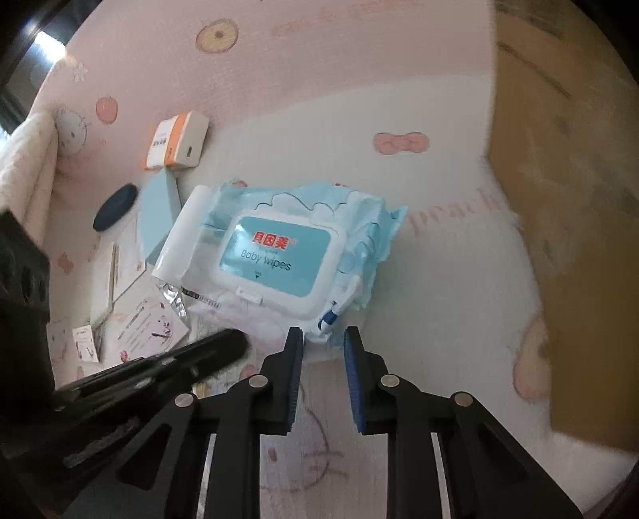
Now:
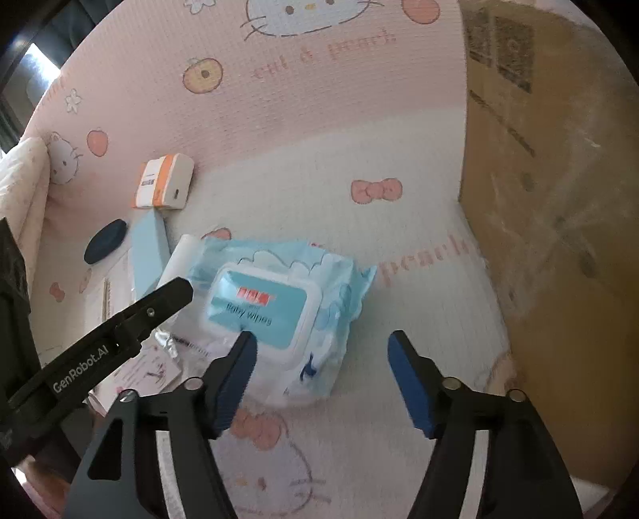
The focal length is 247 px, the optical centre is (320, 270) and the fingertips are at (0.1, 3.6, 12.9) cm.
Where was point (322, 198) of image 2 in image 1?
[345, 149]
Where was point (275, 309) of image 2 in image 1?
[295, 253]
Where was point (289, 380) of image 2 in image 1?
[308, 332]
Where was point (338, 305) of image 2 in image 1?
[365, 245]
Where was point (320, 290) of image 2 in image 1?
[345, 231]
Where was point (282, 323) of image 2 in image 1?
[302, 268]
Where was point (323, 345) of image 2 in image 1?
[347, 291]
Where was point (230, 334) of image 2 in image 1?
[244, 282]
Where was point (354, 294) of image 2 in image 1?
[383, 234]
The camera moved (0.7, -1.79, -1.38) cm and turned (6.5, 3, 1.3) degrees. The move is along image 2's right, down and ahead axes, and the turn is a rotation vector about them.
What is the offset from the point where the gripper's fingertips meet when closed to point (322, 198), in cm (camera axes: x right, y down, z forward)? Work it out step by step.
In image 1: (345, 149)
Lens distortion: too large to triangulate
Depth ≈ 22.7 cm
Right of the camera ≈ 0.2 cm
Down from the camera ≈ -6.8 cm
From the fingertips = (right, down, depth) − fingertips = (0.2, -6.8, 22.7) − (0.1, 3.6, 12.9) = (0.1, -10.4, 9.8) cm
Would the fingertips close on that exact spot? no
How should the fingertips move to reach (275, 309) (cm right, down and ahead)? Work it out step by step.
In image 1: (295, 253)
Lens distortion: small
Corrected for the turn = (295, 253) rotated by (-6.5, -3, -1.3) degrees = (282, 282)
Shift in y = 282 − 309 = -27 px
Pixels from centre = 282 − 270 = 12 px
Depth = (focal length × move down − pixels from centre × move ahead) / shift = (247 × (-1.79) − 12 × (-1.38)) / (-27) = (-442.13 − (-16.56)) / (-27) = -425.57 / (-27) = 15.8 cm
Right of the camera = (x − centre x) × depth / focal length = (275 − 320) × 15.8 / 247 = -2.9 cm
Down from the camera = (y − centre y) × depth / focal length = (309 − 270) × 15.8 / 247 = 2.5 cm
From the fingertips = (right, down, depth) − fingertips = (-2.9, 2.5, 15.8) − (0.1, 3.6, 12.9) = (-3.0, -1.1, 2.9) cm
Would the fingertips close on that exact spot? no
